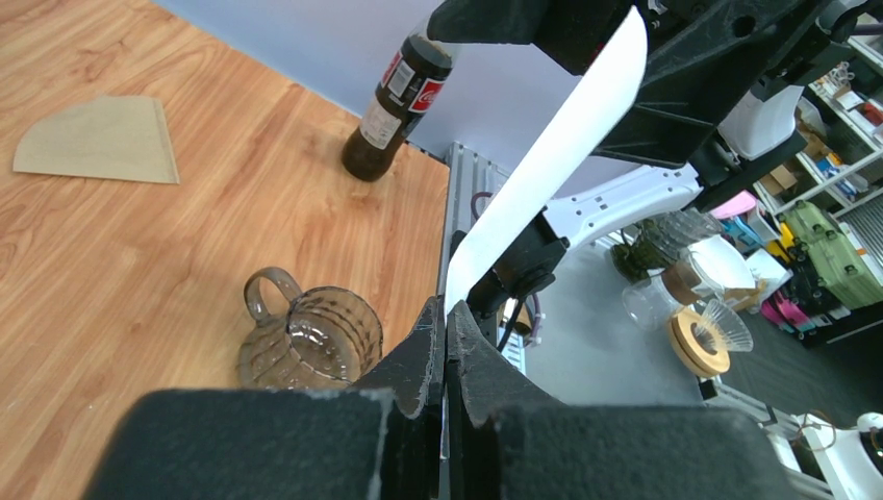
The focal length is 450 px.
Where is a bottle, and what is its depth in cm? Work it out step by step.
Pixel: (421, 65)
Endpoints: (377, 88), (421, 115)
Size in pixels = sqrt((421 - 377)^2 + (115 - 88)^2) = 52 px
Physical size: about 5.8 cm
Depth = focal length * physical size / size in pixels = 450 * 5.8 / 52 = 50.2 cm
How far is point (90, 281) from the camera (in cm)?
34.9
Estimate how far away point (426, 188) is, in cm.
65.6
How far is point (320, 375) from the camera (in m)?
0.312
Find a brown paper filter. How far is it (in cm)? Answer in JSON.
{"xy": [102, 140], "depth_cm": 41.6}
